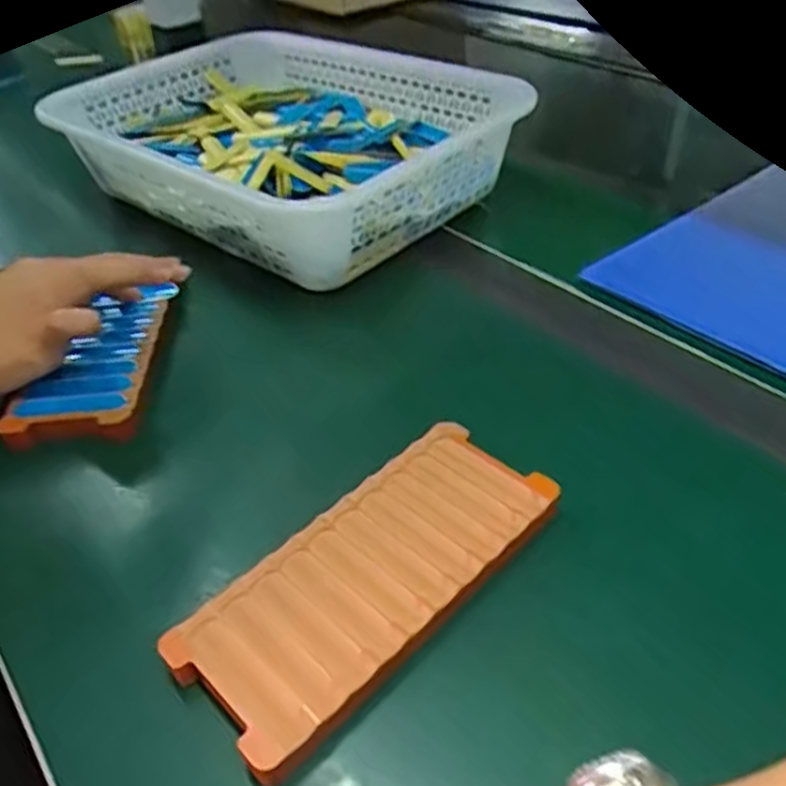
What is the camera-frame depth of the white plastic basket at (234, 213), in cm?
62.5
